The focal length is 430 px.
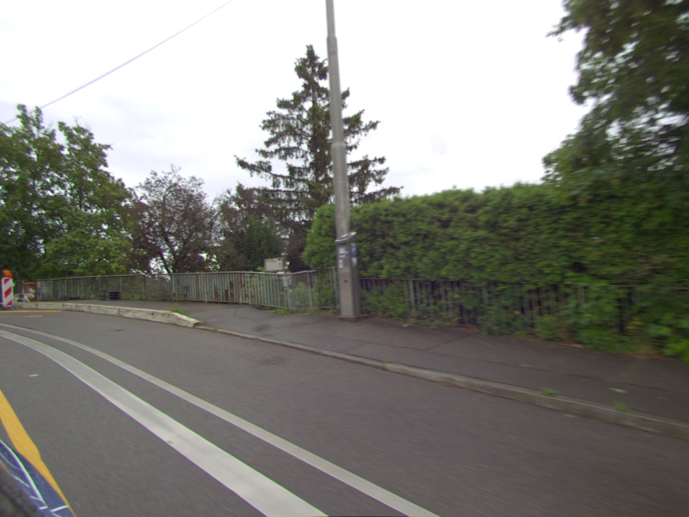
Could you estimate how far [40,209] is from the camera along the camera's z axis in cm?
2406

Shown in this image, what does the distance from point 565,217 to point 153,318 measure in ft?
31.8

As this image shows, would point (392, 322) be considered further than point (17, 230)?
No

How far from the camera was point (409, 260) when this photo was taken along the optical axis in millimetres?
8428

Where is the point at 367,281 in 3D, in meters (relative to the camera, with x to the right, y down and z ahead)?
(0.53, 0.49, 9.54)

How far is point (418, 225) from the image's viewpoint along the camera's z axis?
8243 mm

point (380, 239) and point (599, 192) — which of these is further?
point (380, 239)

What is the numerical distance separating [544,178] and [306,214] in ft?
48.2

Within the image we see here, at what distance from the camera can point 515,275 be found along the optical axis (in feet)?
22.7

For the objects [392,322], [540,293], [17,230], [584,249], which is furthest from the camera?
[17,230]

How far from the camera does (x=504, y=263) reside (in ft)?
23.0

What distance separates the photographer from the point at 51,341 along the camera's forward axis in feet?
28.9

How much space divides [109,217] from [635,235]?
23.9 m

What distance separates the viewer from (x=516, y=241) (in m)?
6.90

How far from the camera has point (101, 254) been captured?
22226mm

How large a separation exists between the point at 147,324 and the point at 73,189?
2088 cm

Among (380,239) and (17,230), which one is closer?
(380,239)

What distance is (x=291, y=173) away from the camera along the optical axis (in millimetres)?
23258

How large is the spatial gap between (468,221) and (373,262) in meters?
2.41

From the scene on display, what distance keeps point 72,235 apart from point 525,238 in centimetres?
2440

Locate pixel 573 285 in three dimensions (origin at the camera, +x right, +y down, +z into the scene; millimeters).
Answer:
(3499, 401, 6383)

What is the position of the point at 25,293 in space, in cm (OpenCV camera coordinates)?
(-1557, 164, 2183)

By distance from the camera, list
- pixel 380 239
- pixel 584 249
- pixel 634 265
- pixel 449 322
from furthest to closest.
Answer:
pixel 380 239 → pixel 449 322 → pixel 584 249 → pixel 634 265
